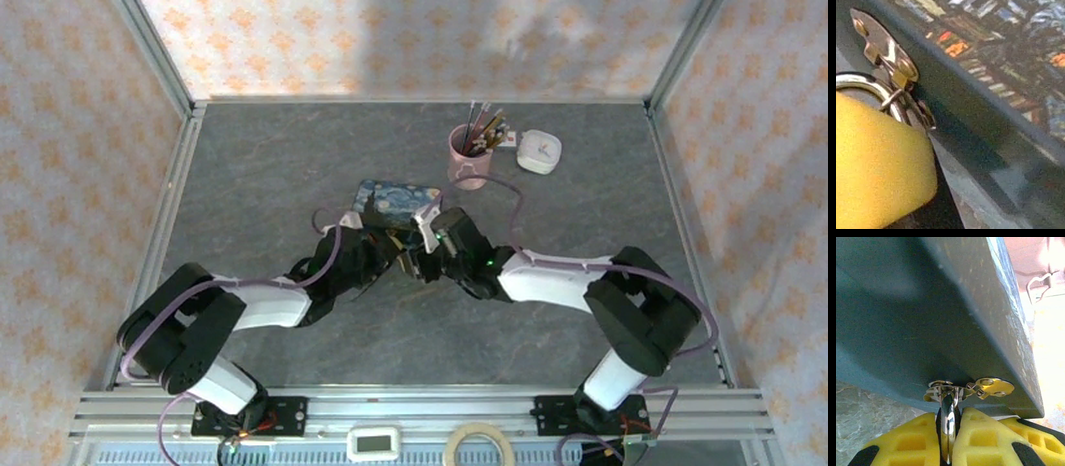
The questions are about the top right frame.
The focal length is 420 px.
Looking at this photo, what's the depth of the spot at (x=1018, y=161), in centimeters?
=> 7.7
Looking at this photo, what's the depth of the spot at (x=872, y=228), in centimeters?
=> 7.8
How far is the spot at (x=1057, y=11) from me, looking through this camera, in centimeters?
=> 7.5
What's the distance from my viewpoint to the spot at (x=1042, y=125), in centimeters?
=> 6.5
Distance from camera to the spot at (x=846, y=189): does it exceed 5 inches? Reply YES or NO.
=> NO.
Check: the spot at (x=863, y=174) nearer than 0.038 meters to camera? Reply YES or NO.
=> NO.
